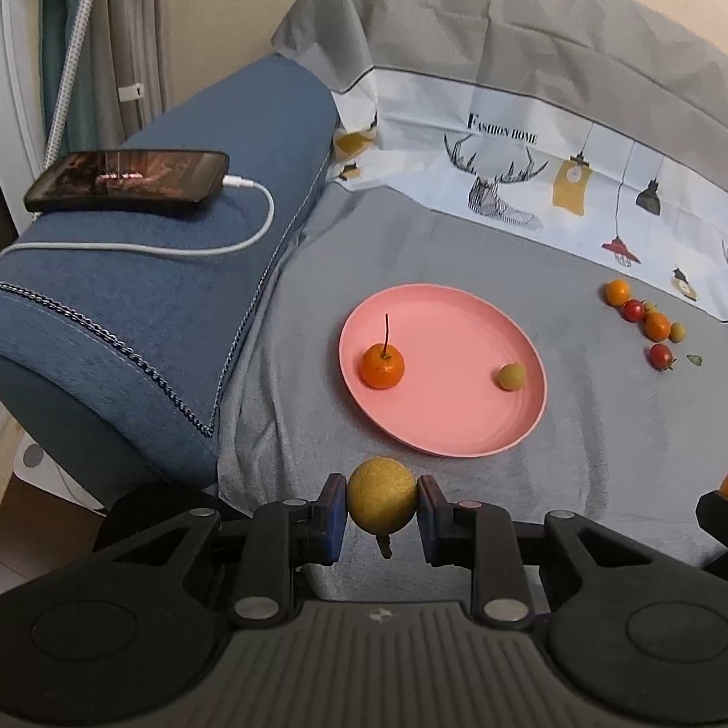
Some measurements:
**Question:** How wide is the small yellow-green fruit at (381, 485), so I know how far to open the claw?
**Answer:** 2.3 cm

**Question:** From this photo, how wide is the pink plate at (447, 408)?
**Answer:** 20.0 cm

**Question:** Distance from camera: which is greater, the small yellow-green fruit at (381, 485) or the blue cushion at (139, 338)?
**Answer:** the blue cushion

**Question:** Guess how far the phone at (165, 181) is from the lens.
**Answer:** 25.1 cm

